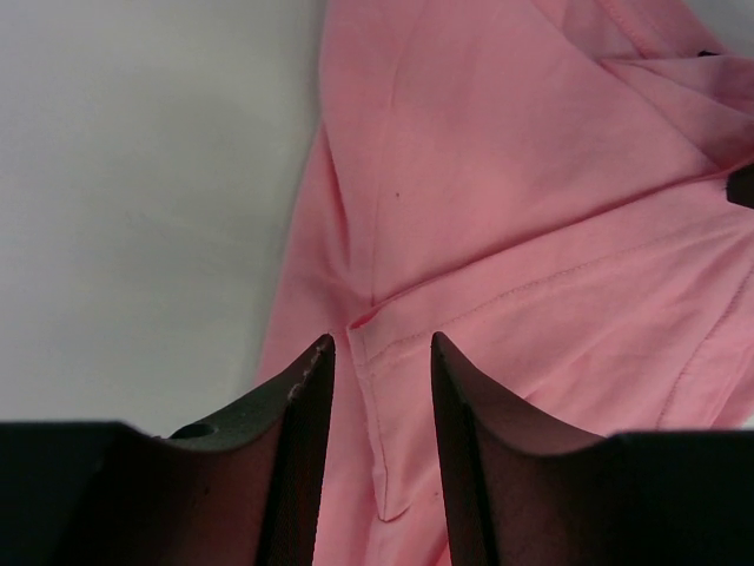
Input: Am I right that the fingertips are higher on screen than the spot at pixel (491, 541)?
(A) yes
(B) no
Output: (A) yes
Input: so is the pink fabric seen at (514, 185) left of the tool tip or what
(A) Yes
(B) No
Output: (B) No
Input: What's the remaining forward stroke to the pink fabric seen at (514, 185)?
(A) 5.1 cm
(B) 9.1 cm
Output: (A) 5.1 cm
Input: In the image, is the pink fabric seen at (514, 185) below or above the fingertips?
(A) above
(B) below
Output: (A) above
